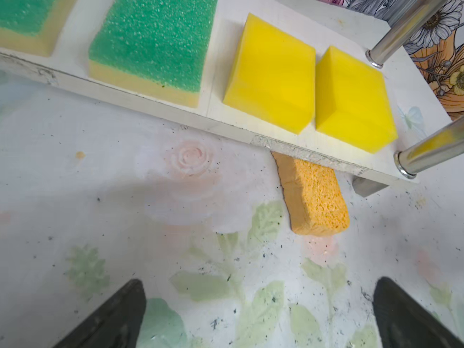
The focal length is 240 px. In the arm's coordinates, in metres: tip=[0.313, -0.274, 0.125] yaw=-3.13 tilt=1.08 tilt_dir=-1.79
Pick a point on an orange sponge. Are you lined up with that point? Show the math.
Orange sponge: at (315, 202)
Spot straight below the gripper: (199, 308)
Gap right in the image ≈ 0.093 m
Gap up in the image ≈ 0.082 m
Image right, in the arm's axes = (cos(yaw), sin(yaw)) = (cos(-3.13), sin(-3.13)) = (-1.000, -0.012)
Image up, in the arm's axes = (-sin(yaw), cos(yaw)) = (0.012, -1.000)
Move = gap right × image right + gap up × image up = 0.093 × (-1.000, -0.012) + 0.082 × (0.012, -1.000) = (-0.092, -0.083) m
Goal = tip + move = (0.313, -0.274) + (-0.092, -0.083) = (0.221, -0.357) m
Distance to move = √((-0.092)² + (-0.083)²) = 0.124 m
Lined up (within 0.02 m)? 0.124 ≥ 0.02, so no
